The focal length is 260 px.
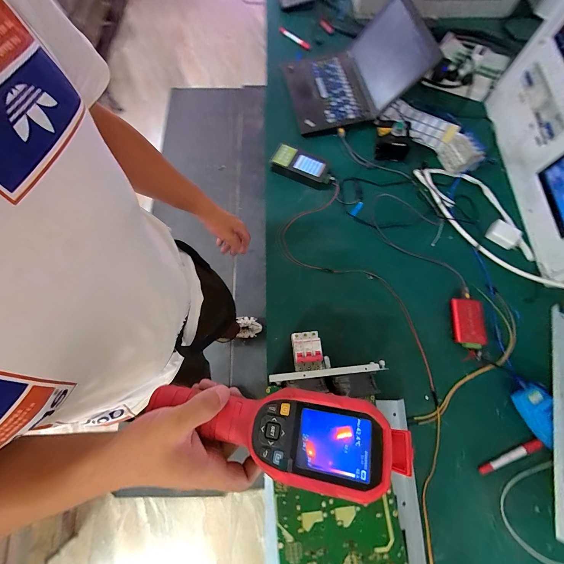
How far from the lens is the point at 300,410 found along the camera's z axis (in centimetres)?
23.6

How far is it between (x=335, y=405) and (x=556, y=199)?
755 millimetres

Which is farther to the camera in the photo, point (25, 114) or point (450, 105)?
point (450, 105)

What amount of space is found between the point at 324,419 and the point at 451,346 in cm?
48.3

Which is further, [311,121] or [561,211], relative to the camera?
[311,121]

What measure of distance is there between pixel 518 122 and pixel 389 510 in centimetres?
96.0

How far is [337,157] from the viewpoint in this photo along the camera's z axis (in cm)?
72.9

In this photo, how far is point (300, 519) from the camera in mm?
420

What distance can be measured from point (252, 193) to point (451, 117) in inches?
43.99

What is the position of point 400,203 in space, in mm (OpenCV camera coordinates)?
(296, -195, 653)

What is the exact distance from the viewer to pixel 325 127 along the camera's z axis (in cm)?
77.0

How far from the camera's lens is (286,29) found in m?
0.888

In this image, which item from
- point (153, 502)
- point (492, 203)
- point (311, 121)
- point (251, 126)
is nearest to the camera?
point (492, 203)

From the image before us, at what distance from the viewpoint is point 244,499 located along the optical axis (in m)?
1.172

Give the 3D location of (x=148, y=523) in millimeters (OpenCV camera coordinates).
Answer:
(-588, 1061, 1148)

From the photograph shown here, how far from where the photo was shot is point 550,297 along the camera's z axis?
0.586 m

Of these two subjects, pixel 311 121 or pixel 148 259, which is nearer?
pixel 148 259

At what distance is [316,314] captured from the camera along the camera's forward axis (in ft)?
1.991

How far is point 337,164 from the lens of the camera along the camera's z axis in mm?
721

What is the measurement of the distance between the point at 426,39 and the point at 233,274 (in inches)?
47.04

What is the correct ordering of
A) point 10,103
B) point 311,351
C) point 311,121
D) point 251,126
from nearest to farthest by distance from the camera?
point 10,103
point 311,351
point 311,121
point 251,126

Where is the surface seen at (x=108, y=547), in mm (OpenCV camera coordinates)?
(-737, 1124, 1108)

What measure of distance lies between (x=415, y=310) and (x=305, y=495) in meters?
0.426
